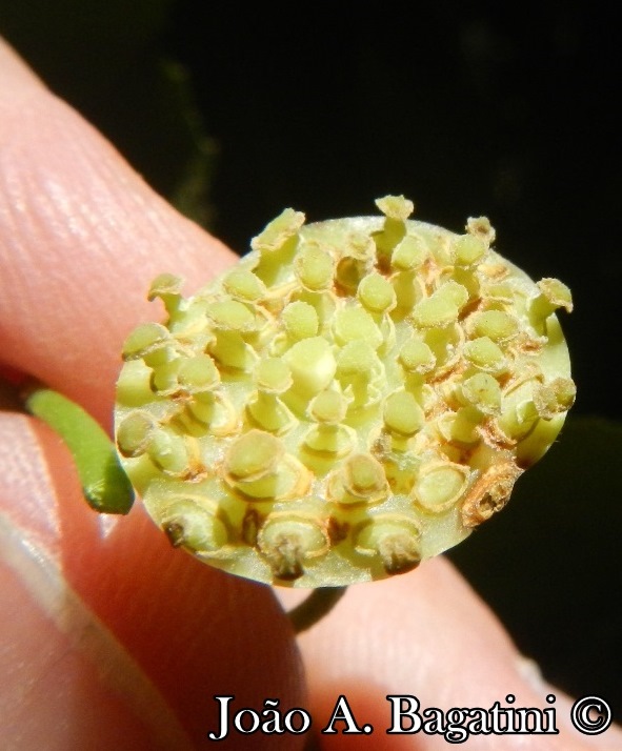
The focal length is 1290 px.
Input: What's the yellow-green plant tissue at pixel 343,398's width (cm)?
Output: 2.1 cm
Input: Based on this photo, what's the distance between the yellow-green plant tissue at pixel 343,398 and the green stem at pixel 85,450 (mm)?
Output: 13 mm
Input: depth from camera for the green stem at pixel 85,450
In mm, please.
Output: 60 mm
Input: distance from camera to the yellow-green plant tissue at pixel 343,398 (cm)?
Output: 5.6 cm
